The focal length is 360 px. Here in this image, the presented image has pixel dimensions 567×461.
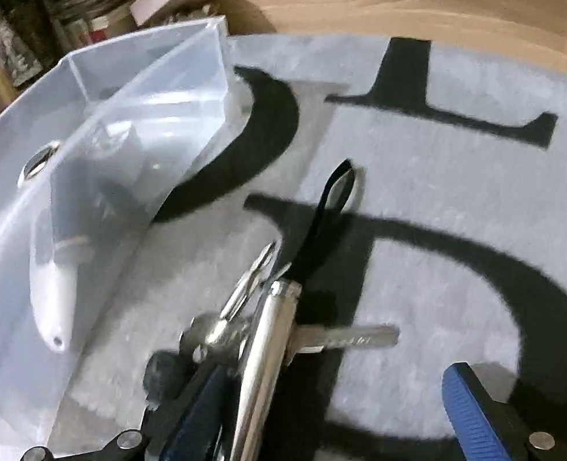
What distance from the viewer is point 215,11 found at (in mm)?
364

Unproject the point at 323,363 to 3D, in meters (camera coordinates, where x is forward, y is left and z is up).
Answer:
(0.126, -0.014, -0.049)

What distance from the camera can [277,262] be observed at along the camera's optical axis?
0.161m

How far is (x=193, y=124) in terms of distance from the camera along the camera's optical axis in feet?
0.737

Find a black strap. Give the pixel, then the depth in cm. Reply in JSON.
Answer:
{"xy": [326, 220], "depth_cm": 17.3}

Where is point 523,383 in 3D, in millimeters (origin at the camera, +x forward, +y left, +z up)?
(102, -90, -56)

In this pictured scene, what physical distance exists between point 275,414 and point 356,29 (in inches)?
15.93

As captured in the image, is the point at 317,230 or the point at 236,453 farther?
the point at 317,230

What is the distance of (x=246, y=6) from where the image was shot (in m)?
0.385

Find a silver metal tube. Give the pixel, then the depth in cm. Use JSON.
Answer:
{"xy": [256, 405], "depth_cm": 10.7}

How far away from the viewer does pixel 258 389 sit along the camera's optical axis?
11.0 cm

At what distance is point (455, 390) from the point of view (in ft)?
0.294

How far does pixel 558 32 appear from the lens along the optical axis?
10.27 inches

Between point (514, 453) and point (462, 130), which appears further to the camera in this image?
point (462, 130)

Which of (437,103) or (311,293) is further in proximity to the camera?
(437,103)

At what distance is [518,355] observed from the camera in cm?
11.0

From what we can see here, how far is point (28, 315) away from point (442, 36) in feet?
1.450

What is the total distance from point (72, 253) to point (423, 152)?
0.195 m

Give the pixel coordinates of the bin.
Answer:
[153,59]

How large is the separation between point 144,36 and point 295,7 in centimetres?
22.5
